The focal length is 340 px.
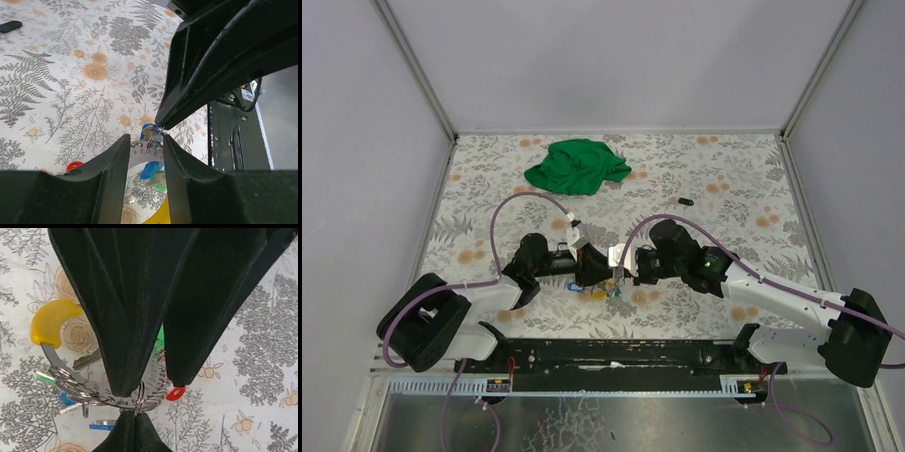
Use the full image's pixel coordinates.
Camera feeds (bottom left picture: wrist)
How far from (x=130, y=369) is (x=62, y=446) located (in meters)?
0.156

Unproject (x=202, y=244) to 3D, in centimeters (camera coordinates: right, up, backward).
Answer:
(2.1, 3.8, -14.1)

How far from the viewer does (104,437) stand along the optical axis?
268 millimetres

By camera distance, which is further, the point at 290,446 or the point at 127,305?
the point at 290,446

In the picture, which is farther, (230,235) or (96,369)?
(96,369)

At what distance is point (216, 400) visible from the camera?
304 mm

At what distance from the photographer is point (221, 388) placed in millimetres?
307

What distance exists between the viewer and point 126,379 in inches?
5.29

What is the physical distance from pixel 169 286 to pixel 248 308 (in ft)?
0.763

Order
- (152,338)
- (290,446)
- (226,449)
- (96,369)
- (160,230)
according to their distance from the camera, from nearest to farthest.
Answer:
1. (160,230)
2. (152,338)
3. (96,369)
4. (226,449)
5. (290,446)

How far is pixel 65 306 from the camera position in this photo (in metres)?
0.211

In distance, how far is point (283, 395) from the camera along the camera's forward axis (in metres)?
0.326

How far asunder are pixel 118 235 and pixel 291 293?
0.268 metres

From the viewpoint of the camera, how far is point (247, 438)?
307mm

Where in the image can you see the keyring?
(80, 396)

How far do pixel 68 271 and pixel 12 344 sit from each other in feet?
0.458

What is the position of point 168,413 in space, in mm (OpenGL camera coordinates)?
(16, -63, -287)

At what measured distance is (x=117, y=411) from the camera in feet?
0.900
